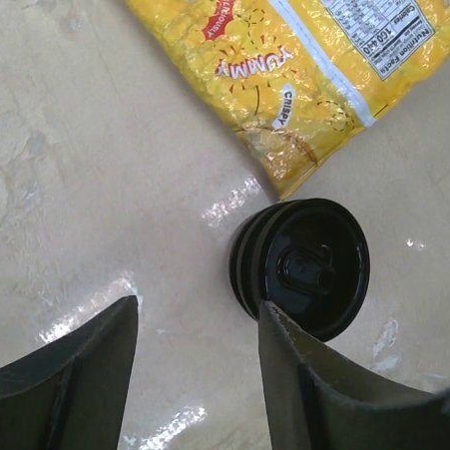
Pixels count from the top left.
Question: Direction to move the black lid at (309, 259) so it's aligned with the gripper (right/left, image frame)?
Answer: Left.

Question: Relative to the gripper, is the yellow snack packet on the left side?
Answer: Nope.

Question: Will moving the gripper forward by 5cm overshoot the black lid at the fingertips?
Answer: Nope.

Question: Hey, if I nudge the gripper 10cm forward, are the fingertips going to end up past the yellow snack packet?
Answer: Nope.

